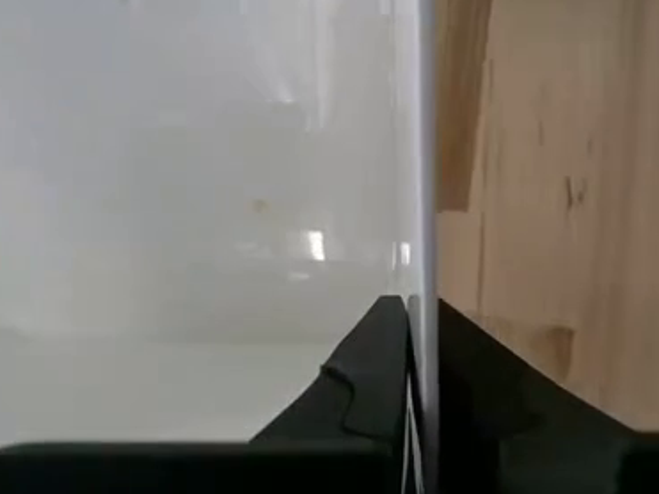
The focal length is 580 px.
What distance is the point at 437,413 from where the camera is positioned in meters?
0.080

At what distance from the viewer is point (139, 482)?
3.6cm

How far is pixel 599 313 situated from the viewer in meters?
0.210

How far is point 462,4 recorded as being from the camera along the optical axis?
0.234 m

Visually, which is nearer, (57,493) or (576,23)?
(57,493)

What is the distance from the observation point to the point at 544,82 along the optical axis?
0.221m

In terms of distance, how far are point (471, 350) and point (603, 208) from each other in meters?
0.158

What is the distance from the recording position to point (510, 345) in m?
0.221

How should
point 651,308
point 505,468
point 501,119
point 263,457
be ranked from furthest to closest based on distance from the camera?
point 501,119
point 651,308
point 505,468
point 263,457

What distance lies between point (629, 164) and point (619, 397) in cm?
8.6

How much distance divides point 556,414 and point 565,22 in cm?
20.2

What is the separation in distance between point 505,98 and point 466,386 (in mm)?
182

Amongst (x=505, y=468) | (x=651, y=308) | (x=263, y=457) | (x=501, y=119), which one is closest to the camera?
(x=263, y=457)

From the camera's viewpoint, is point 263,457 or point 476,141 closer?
point 263,457

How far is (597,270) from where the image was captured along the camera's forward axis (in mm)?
211

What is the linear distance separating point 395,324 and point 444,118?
16.2 cm

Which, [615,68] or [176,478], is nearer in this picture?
[176,478]

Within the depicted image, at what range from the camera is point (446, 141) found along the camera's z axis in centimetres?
23.4

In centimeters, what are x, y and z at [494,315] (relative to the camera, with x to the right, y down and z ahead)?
(6.5, 2.7, 22.4)

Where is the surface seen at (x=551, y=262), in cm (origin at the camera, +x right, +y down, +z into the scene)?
(8.6, 0.6, 21.7)

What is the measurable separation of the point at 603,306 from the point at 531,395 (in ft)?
0.535

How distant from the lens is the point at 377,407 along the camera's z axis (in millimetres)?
65

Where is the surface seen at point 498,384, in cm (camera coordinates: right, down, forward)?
(2.1, 1.7, 7.0)
